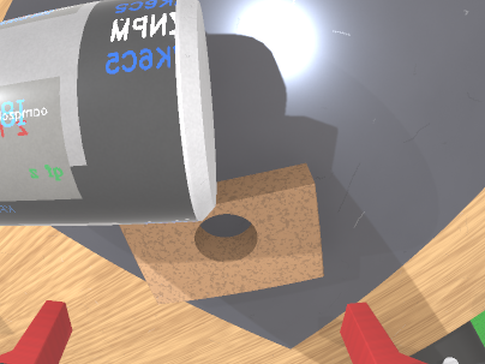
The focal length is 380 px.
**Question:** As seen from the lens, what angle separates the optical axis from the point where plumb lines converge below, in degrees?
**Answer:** Approx. 31°

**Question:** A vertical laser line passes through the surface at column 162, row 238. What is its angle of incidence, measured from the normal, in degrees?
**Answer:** Approx. 0°

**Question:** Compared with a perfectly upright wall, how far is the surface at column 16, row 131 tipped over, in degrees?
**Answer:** Approx. 77°

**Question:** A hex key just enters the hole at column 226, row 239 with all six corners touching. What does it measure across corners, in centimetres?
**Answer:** Approx. 2.9 cm

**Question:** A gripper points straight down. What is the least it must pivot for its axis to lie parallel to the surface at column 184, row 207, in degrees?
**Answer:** Approx. 62°

